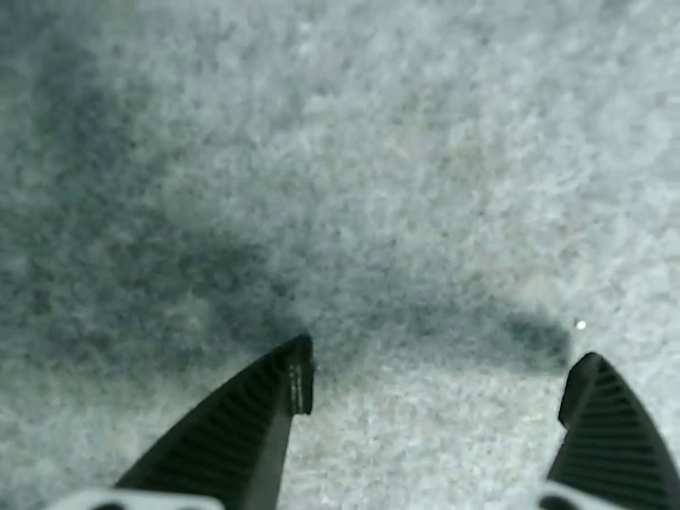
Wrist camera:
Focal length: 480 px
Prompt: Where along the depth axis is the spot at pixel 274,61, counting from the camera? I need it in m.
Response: About 0.10 m

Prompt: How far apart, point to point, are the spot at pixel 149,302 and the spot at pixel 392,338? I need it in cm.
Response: About 6 cm

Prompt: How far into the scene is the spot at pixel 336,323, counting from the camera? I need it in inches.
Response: About 5 in

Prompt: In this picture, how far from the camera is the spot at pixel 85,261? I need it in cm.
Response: About 11 cm

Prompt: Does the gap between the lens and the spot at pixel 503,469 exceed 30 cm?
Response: No

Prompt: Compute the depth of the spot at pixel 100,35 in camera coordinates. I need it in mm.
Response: About 99 mm

